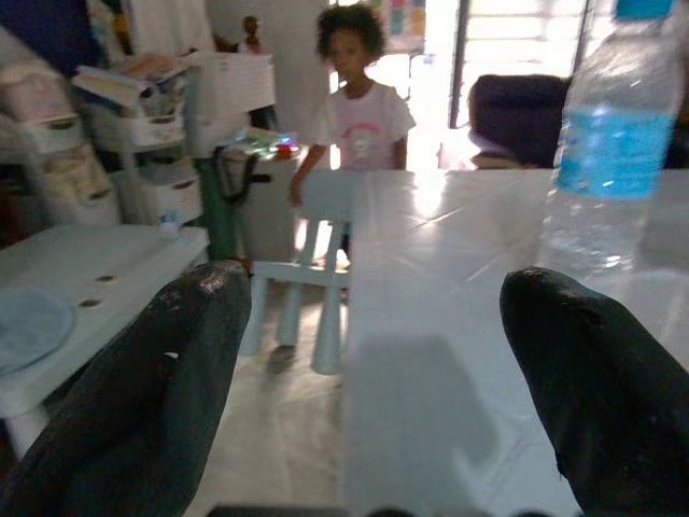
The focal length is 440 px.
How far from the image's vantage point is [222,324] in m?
0.082

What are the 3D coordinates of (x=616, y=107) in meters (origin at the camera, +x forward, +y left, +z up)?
(0.267, -0.164, 0.093)

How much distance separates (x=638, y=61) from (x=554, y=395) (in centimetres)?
26.9

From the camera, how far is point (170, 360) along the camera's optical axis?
6.3 cm

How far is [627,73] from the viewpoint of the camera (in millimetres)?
264

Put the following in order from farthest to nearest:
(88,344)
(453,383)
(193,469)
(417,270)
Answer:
(88,344), (417,270), (453,383), (193,469)

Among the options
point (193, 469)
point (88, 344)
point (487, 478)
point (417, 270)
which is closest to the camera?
point (193, 469)

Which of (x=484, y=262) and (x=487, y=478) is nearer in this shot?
(x=487, y=478)

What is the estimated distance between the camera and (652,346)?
0.218 ft

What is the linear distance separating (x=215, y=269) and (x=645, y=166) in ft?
0.968

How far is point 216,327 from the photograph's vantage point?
79 millimetres

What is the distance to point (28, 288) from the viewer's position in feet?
2.972

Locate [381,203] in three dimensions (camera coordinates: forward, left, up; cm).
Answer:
(61.3, -4.4, 7.8)

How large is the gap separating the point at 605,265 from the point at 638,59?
5.32 inches

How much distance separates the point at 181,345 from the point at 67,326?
91.9cm

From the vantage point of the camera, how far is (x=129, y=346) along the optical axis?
6.4 cm

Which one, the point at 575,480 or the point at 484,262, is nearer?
the point at 575,480

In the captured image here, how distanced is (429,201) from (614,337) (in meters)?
0.562

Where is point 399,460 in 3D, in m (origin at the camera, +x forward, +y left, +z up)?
(0.208, -0.024, -0.097)

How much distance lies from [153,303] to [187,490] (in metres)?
0.031

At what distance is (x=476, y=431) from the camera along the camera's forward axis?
0.739ft

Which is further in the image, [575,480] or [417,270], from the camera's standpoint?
[417,270]

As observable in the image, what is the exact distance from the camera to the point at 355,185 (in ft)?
2.305
